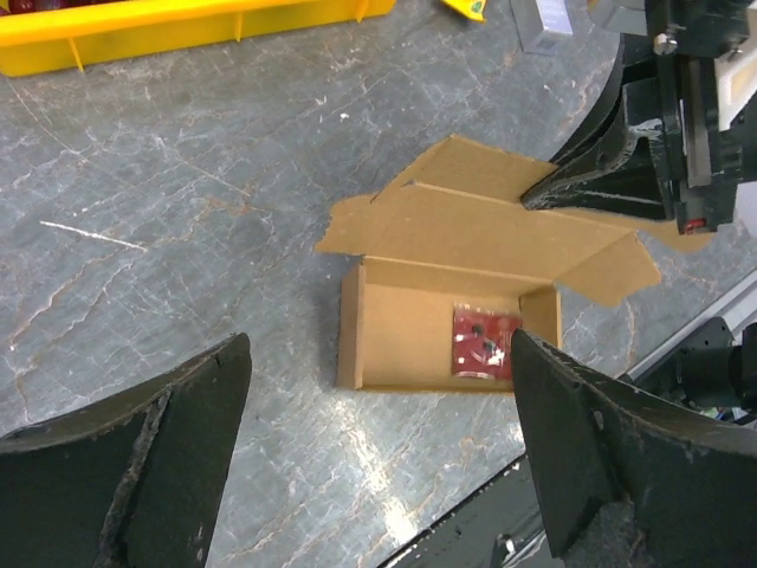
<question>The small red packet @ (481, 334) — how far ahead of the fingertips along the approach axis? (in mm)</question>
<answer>Approximately 157mm.</answer>
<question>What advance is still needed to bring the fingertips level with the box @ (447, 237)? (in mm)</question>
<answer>Approximately 150mm.</answer>
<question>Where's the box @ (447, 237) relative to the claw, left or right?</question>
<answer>Right.</answer>
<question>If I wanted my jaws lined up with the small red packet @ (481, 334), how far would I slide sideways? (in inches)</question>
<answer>Right by 3.6in.</answer>
